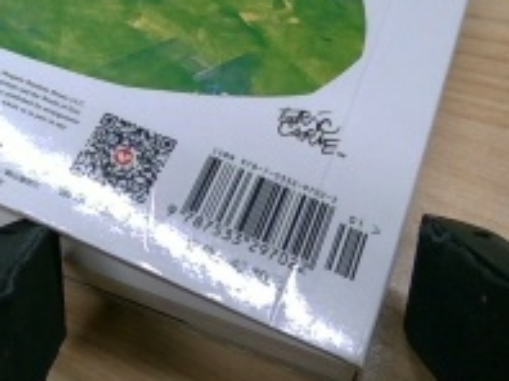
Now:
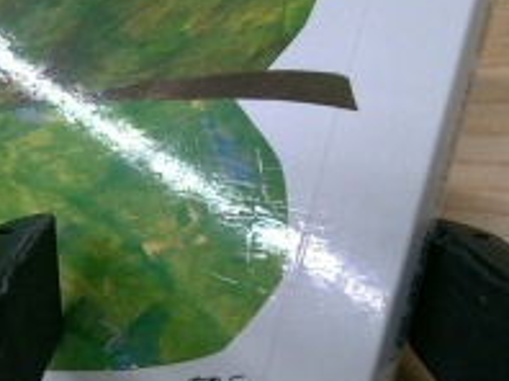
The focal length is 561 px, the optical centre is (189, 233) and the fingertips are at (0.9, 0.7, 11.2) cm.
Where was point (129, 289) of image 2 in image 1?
[224, 40]
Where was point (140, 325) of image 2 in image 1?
[232, 65]
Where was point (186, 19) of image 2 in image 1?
out of view
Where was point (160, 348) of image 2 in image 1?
[252, 84]
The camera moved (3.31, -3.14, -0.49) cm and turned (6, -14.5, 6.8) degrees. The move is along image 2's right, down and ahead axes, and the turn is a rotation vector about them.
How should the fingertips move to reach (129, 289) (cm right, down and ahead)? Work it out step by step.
Match in image 1: (224, 40)
Lens distortion: small
Corrected for the turn = (224, 40) rotated by (-6, 14.5, -6.8) degrees = (348, 86)
Shift in x = 348 - 129 = 219 px
Pixels from centre = 348 - 189 = 159 px
Depth = (focal length * move right - pixels from centre * move ahead) / shift = (561 * 3.31 - 159 * (-0.49)) / 219 = (1856.91 - (-77.91)) / 219 = 1934.82 / 219 = 8.8 cm
Right of the camera = (x - centre x) * depth / focal length = (129 - 189) * 8.8 / 561 = -0.9 cm
Down from the camera = (y - centre y) * depth / focal length = (289 - 233) * 8.8 / 561 = 0.9 cm
From the fingertips = (right, down, depth) - fingertips = (-0.9, 0.9, 8.8) - (0.9, 0.7, 11.2) = (-1.8, 0.2, -2.4) cm
If I closed now, would that point be between the fingertips? yes
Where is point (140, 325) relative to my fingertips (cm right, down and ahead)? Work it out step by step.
Match in image 1: (232, 65)
Lens distortion: small
Corrected for the turn = (232, 65) rotated by (-6, 14.5, -6.8) degrees = (360, 108)
Shift in x = 360 - 140 = 220 px
Pixels from centre = 360 - 189 = 171 px
Depth = (focal length * move right - pixels from centre * move ahead) / shift = (561 * 3.31 - 171 * (-0.49)) / 220 = (1856.91 - (-83.79)) / 220 = 1940.7 / 220 = 8.8 cm
Right of the camera = (x - centre x) * depth / focal length = (140 - 189) * 8.8 / 561 = -0.8 cm
Down from the camera = (y - centre y) * depth / focal length = (325 - 233) * 8.8 / 561 = 1.4 cm
From the fingertips = (right, down, depth) - fingertips = (-0.8, 1.4, 8.8) - (0.9, 0.7, 11.2) = (-1.7, 0.7, -2.4) cm
If I closed now, would that point be between the fingertips? maybe
